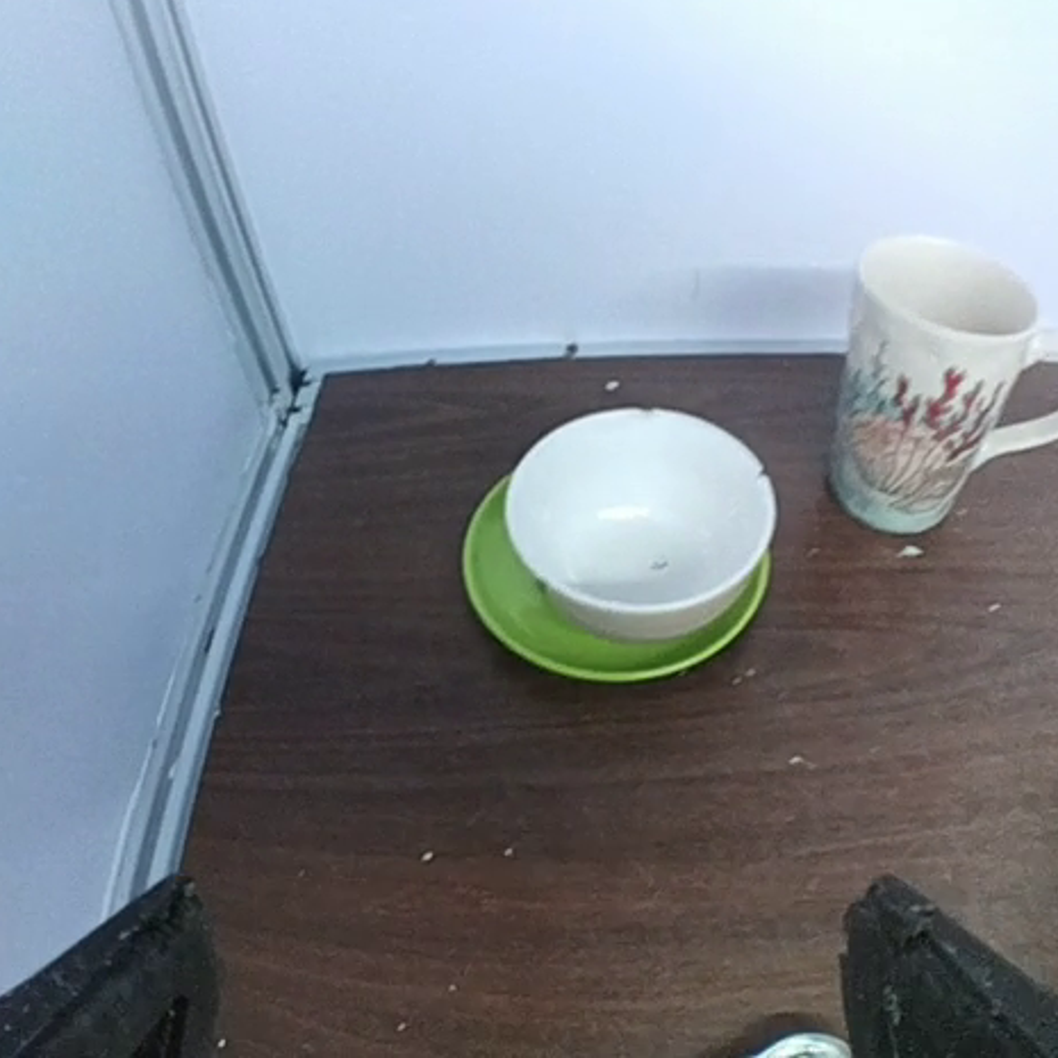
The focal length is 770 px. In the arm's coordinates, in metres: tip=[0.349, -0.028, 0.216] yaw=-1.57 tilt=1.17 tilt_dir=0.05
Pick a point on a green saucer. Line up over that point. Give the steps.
Green saucer: at (510, 601)
Going straight down, the gripper lands at: (589, 1045)
Error right in the picture ≈ -0.032 m
Error up in the picture ≈ 0.202 m
Picture right, in the arm's axes = (cos(yaw), sin(yaw)) = (cos(-1.57), sin(-1.57)) = (0.001, -1.000)
Picture up, in the arm's axes = (-sin(yaw), cos(yaw)) = (1.000, 0.001)
Move = error right × picture right + error up × picture up = -0.032 × (0.001, -1.000) + 0.202 × (1.000, 0.001) = (0.202, 0.032) m
Target = tip + move = (0.349, -0.028) + (0.202, 0.032) = (0.551, 0.004) m
Distance to move = √(0.202² + 0.032²) = 0.205 m
Lined up to begin with (within 0.02 m)? 0.205 ≥ 0.02, so no
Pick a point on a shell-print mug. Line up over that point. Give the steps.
Shell-print mug: at (970, 351)
Going straight down, the gripper lands at: (589, 1045)
Error right in the picture ≈ 0.179 m
Error up in the picture ≈ 0.225 m
Picture right, in the arm's axes = (cos(yaw), sin(yaw)) = (cos(-1.57), sin(-1.57)) = (0.001, -1.000)
Picture up, in the arm's axes = (-sin(yaw), cos(yaw)) = (1.000, 0.001)
Move = error right × picture right + error up × picture up = 0.179 × (0.001, -1.000) + 0.225 × (1.000, 0.001) = (0.225, -0.179) m
Target = tip + move = (0.349, -0.028) + (0.225, -0.179) = (0.574, -0.207) m
Distance to move = √(0.225² + (-0.179)²) = 0.288 m
Lined up to begin with (within 0.02 m)? 0.288 ≥ 0.02, so no
